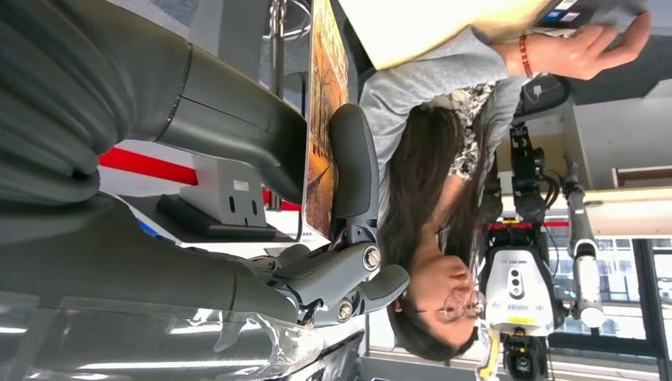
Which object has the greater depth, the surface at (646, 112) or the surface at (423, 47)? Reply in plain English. Ranking the surface at (646, 112) and the surface at (423, 47) by depth, the farther comes out as the surface at (646, 112).
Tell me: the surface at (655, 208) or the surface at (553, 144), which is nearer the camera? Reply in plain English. Of the surface at (655, 208) and the surface at (553, 144), nearest the camera position is the surface at (655, 208).
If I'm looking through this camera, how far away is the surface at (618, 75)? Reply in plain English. The surface at (618, 75) has a depth from the camera of 2.35 m.
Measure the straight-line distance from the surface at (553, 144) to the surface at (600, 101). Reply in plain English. The direct distance between the surface at (553, 144) and the surface at (600, 101) works out to 0.51 m.
